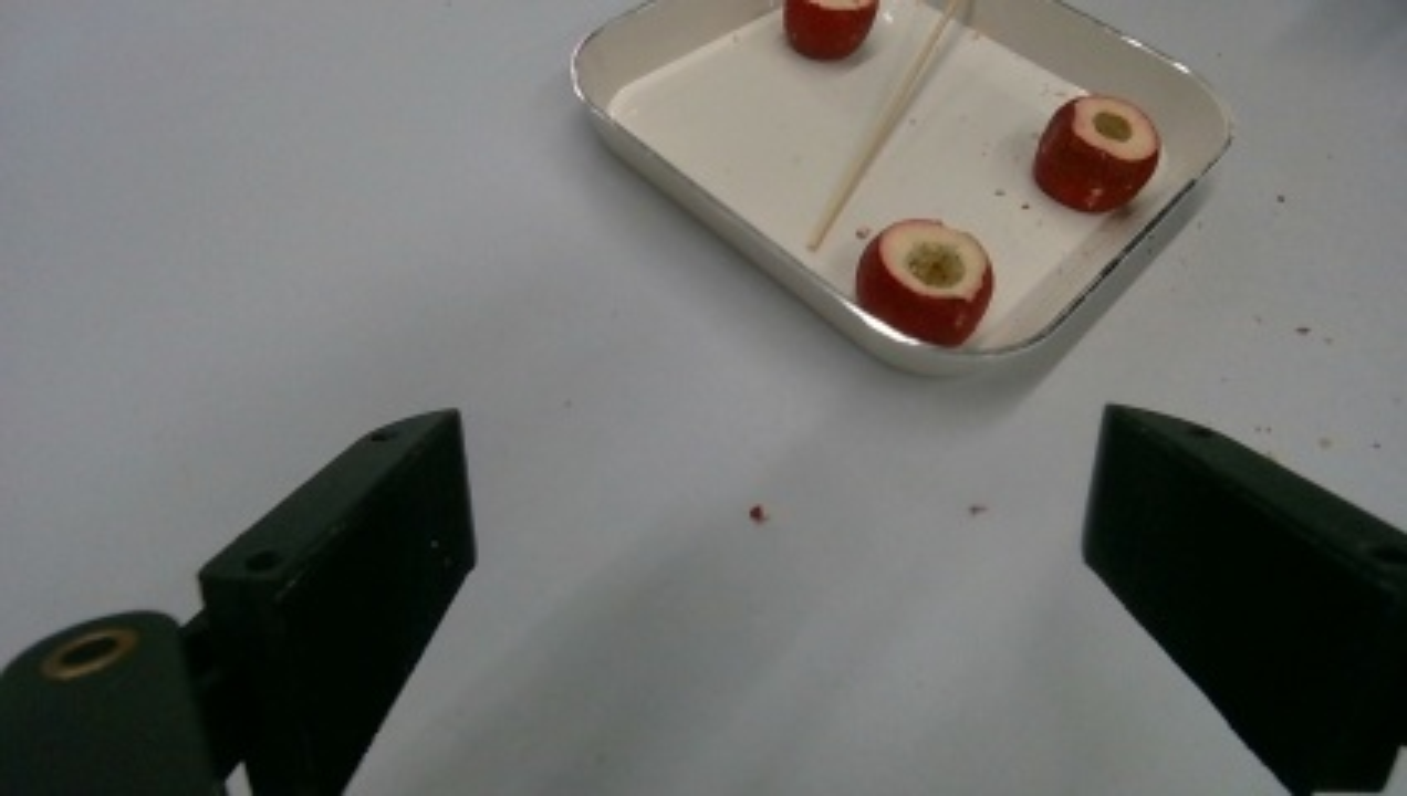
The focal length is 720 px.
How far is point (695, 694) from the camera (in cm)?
13.1
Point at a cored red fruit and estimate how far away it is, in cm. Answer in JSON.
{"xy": [1096, 154], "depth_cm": 18.8}
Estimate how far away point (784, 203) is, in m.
0.20
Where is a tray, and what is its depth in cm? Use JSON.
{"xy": [735, 121], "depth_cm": 21.3}
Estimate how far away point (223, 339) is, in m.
0.17
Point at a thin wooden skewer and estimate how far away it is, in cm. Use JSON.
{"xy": [900, 94], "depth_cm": 22.4}
